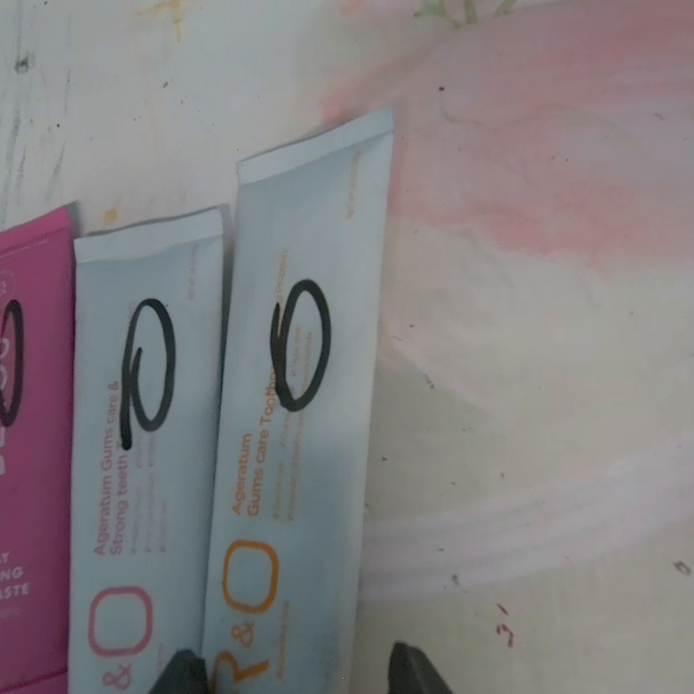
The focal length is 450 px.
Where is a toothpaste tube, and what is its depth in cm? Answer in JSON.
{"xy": [313, 189], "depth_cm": 12.6}
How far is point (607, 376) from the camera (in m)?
0.11
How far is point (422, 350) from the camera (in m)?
0.12
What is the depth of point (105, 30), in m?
0.15
